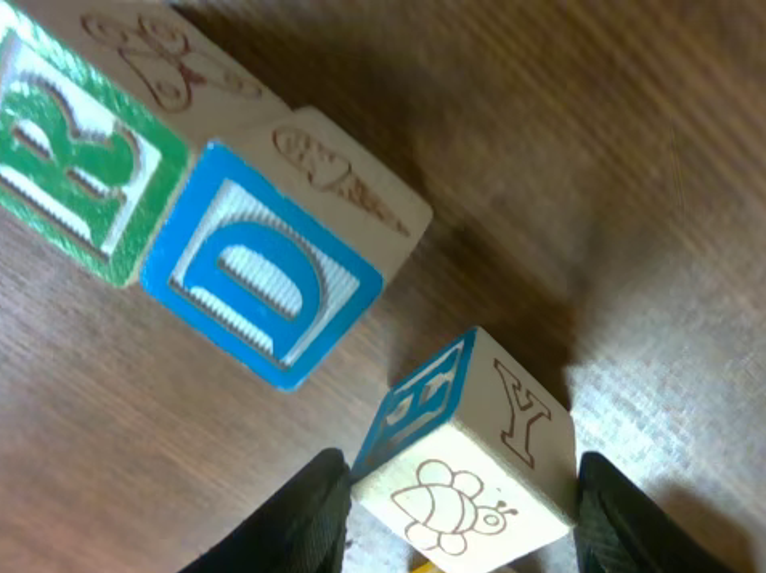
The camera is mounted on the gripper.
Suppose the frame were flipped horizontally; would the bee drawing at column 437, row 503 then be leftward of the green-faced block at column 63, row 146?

yes

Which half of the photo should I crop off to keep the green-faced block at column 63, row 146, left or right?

right

